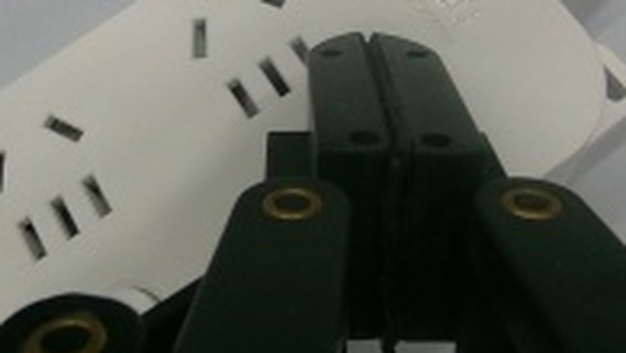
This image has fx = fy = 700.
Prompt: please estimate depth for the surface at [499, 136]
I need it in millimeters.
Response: 108 millimeters.

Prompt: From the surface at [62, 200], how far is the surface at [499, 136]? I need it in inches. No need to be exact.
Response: About 3 inches, straight-line.

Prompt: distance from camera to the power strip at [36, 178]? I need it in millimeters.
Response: The depth is 118 millimeters.

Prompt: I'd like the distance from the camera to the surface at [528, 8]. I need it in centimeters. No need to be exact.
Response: The depth is 11 centimeters.

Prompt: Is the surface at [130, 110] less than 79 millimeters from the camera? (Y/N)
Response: N.

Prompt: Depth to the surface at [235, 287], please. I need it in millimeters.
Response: 65 millimeters.

